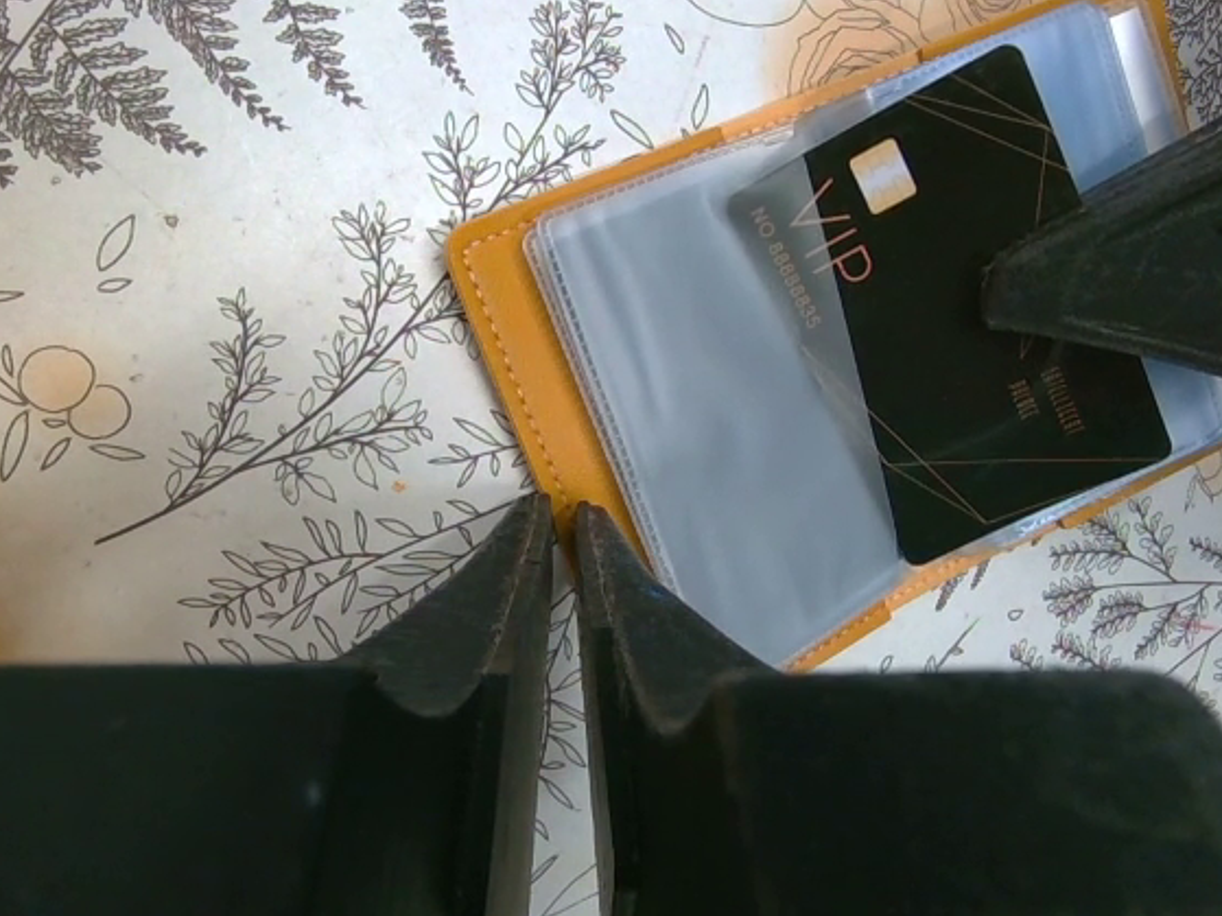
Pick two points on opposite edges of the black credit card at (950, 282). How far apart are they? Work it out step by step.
Actual size ≈ 8.2 cm
Endpoints: (868, 121), (1061, 499)
Apparent size = √((1061 - 868)² + (499 - 121)²) = 424 px
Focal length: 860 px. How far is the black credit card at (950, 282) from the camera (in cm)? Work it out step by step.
Depth = focal length · actual size / apparent size = 860 · 8.2 / 424 = 16.6 cm
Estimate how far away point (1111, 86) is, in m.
0.161
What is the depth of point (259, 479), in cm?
13.6
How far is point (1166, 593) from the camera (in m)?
0.207
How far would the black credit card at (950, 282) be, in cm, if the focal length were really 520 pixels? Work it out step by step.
Depth = focal length · actual size / apparent size = 520 · 8.2 / 424 = 10.1 cm
